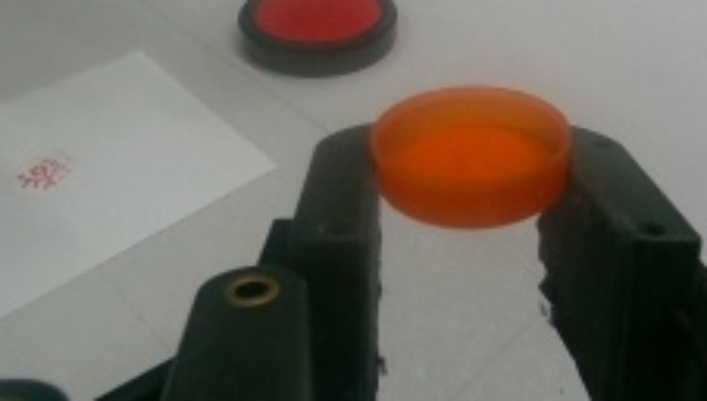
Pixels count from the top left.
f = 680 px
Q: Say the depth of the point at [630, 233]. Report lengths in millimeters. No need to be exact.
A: approximately 72 mm
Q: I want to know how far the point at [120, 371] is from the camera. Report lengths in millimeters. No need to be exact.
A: approximately 185 mm
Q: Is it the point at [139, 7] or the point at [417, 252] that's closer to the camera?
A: the point at [417, 252]
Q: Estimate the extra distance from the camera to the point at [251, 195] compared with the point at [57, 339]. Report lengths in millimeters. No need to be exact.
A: approximately 37 mm
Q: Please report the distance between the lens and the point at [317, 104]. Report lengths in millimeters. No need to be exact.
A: approximately 266 mm
